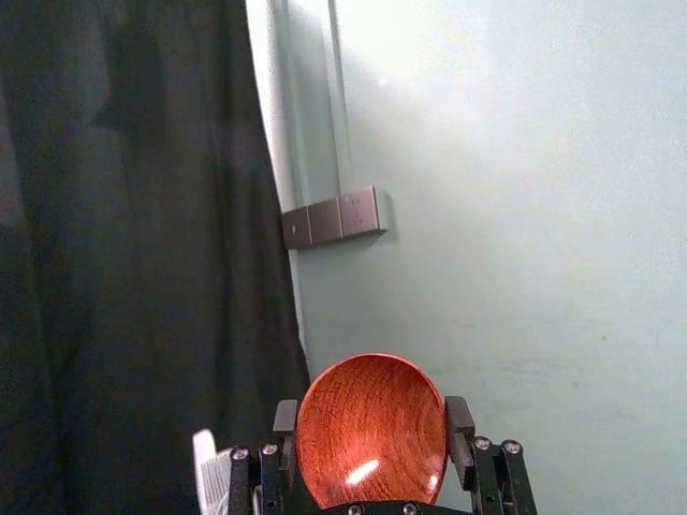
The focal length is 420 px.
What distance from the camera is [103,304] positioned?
0.787 m

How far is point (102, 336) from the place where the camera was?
30.82 inches

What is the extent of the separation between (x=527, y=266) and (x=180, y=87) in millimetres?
774

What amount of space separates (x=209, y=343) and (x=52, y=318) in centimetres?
28.8

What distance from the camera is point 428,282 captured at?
2.629ft

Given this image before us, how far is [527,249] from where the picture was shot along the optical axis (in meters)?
0.693

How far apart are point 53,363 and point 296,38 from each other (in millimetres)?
844

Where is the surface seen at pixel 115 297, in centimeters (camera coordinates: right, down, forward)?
(-43.2, 7.5, 79.8)

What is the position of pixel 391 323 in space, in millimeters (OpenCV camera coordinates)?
(98, 132, 856)

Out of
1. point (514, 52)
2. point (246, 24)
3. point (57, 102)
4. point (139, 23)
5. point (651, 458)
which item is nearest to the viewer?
point (651, 458)

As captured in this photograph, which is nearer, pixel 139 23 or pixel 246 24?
pixel 139 23

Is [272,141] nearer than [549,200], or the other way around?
[549,200]

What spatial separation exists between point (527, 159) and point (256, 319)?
633 mm

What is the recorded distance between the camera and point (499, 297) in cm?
72.1

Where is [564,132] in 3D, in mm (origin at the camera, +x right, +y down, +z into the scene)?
(345, -197, 655)

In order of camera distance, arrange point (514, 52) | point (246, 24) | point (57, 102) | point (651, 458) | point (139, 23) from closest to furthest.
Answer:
point (651, 458) < point (514, 52) < point (57, 102) < point (139, 23) < point (246, 24)

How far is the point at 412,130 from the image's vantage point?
2.670 ft

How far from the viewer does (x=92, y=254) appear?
77.8 cm

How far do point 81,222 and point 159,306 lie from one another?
210 mm

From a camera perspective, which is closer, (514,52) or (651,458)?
(651,458)

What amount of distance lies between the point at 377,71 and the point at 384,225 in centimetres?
31.9

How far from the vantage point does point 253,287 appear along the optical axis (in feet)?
3.107

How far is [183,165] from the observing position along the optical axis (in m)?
0.878
